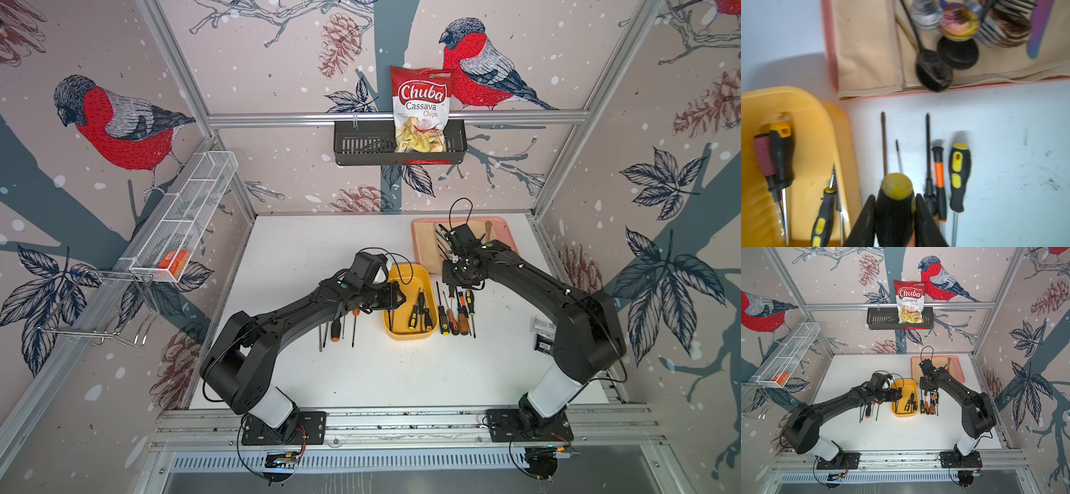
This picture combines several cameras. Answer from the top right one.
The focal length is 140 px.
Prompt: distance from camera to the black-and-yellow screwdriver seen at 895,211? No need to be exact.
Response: It's about 3 inches away.

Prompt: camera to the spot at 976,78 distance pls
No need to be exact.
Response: 7 inches.

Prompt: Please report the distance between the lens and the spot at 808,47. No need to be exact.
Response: The depth is 7 inches.

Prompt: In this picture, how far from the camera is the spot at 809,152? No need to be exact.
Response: Maybe 8 inches.

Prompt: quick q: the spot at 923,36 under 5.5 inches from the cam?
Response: No.

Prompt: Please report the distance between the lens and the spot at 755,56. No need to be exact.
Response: Maybe 7 inches.

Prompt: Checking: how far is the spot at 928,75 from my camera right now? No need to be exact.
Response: Depth: 7 inches.

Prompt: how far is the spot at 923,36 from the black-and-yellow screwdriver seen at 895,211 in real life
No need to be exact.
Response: It's about 7 inches.

